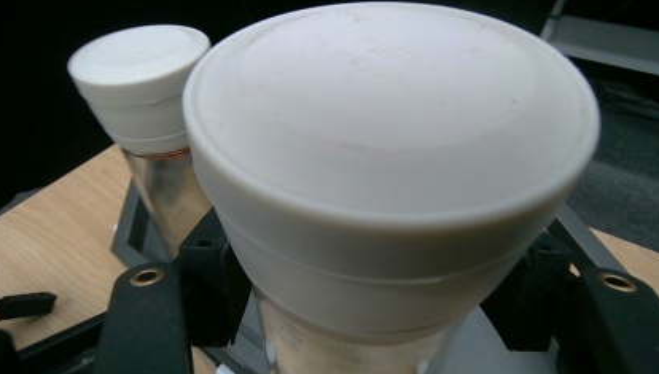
Input: How far does the camera sit from the spot at 137,53? (in cm)
Output: 14.3 centimetres, roughly.
Input: How far does the camera sit from the spot at 626,118? (in cm)
Output: The depth is 168.3 centimetres.
Input: Measure how far the spot at 204,330 and the spot at 137,53 are from each other. (in cm)
Output: My estimate is 12.3 centimetres.
Input: From the camera, how far is the spot at 204,330? (in cm)
Output: 7.6 centimetres, roughly.
